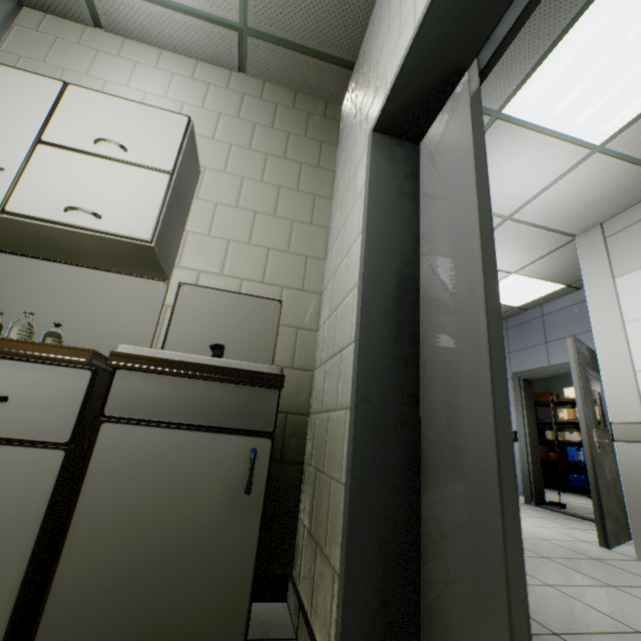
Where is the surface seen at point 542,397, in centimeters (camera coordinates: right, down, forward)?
(622, 215, 898)

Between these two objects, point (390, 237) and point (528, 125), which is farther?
point (528, 125)

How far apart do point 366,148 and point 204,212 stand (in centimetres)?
107

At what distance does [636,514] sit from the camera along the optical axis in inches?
112

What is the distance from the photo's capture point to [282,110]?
2449mm

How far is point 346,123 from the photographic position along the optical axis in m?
2.30

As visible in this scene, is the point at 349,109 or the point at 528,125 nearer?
the point at 349,109

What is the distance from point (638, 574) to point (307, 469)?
2.83m

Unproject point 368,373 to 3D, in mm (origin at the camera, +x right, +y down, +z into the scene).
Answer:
(166, 184, 1119)

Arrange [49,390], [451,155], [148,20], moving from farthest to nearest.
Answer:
[148,20] → [451,155] → [49,390]

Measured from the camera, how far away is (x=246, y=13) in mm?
2105

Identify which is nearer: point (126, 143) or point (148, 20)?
point (126, 143)

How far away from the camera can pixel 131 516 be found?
1031 mm

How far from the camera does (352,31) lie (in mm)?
2131

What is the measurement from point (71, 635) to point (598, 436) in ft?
14.5

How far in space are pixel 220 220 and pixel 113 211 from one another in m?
0.67

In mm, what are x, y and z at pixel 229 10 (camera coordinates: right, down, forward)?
(-591, -2021, 2090)

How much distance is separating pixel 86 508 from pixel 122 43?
2.95m

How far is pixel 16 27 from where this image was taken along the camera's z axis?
2123 millimetres

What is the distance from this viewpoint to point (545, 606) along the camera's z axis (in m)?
1.74

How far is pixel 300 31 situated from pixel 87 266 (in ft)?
6.73

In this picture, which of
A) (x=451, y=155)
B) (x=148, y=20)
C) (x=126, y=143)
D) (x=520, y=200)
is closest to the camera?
(x=451, y=155)

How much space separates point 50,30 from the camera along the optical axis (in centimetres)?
218
